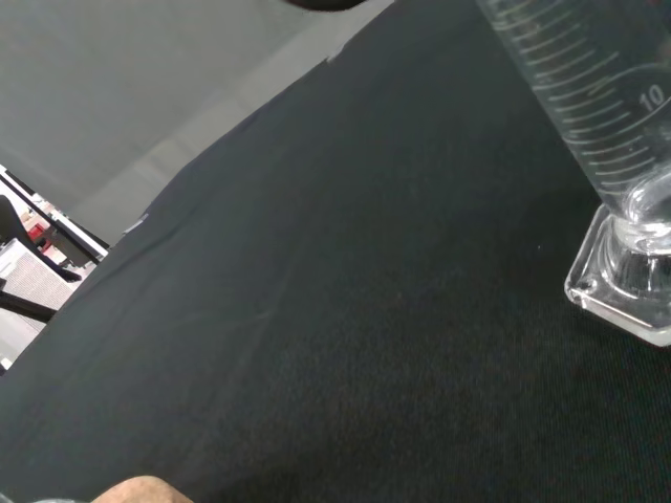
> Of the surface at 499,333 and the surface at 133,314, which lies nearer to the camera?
the surface at 499,333
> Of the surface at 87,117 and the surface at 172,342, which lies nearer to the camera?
the surface at 172,342
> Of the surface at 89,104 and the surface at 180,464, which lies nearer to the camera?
the surface at 180,464
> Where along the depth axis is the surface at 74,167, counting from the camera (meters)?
2.179 metres
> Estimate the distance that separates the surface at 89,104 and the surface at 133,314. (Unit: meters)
1.708 metres
